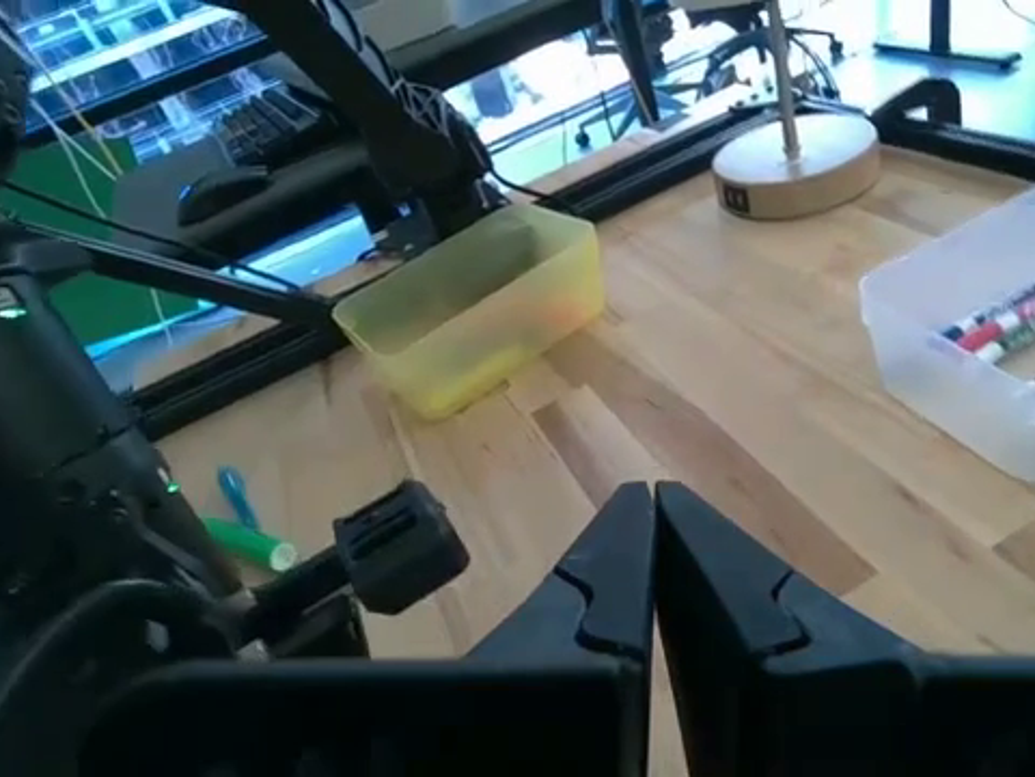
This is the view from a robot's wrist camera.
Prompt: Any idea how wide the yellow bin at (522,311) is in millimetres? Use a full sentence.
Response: The yellow bin at (522,311) has a width of 182 mm.

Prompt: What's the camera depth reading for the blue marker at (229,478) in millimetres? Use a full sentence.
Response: From the lens, the blue marker at (229,478) is about 503 mm away.

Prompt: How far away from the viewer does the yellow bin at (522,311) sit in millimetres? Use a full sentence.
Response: The yellow bin at (522,311) lies at roughly 499 mm from the camera.

